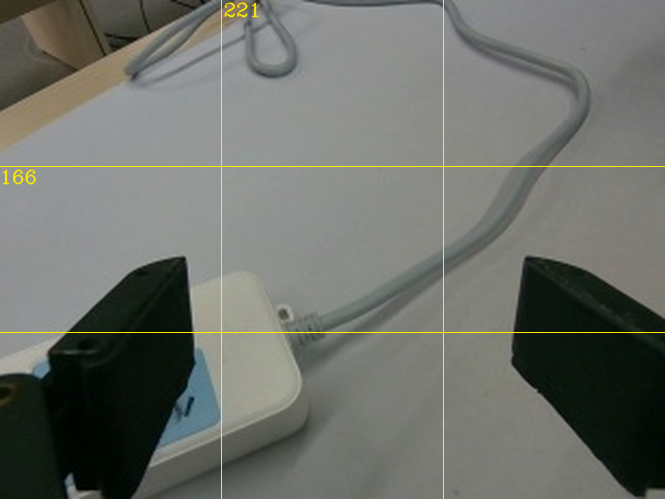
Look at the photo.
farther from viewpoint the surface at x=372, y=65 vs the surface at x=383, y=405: the surface at x=372, y=65
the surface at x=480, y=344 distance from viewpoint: 21.5 centimetres
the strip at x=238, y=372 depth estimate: 18.1 centimetres
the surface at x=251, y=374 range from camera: 18.0 centimetres
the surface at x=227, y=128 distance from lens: 33.1 centimetres
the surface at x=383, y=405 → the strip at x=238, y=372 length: 6.4 centimetres
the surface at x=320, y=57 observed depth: 38.9 centimetres
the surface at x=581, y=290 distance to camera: 8.3 centimetres
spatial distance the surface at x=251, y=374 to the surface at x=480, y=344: 10.5 centimetres
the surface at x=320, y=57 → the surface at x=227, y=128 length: 11.4 centimetres
